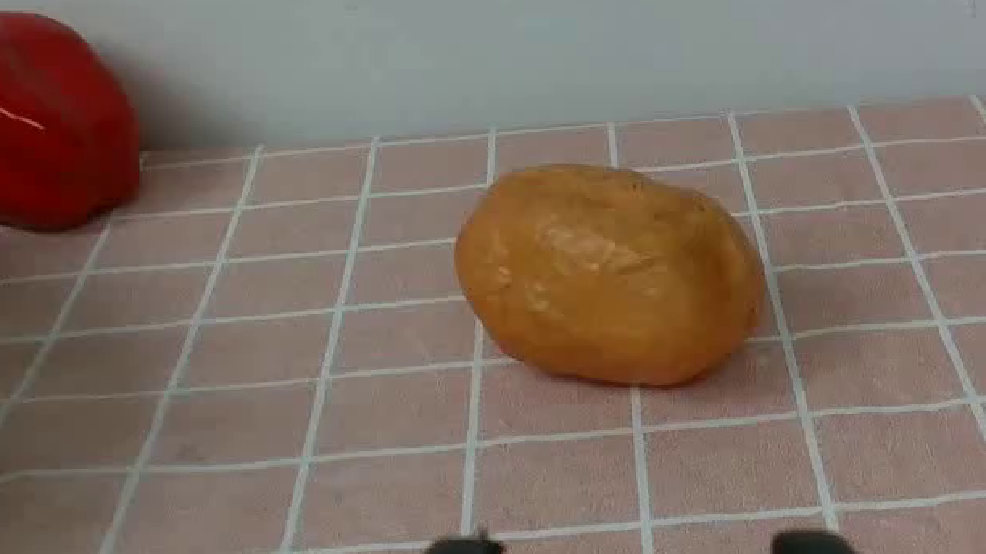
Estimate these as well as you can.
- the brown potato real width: 2.2 inches.
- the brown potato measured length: 3.3 inches.
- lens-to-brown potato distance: 14.5 inches.
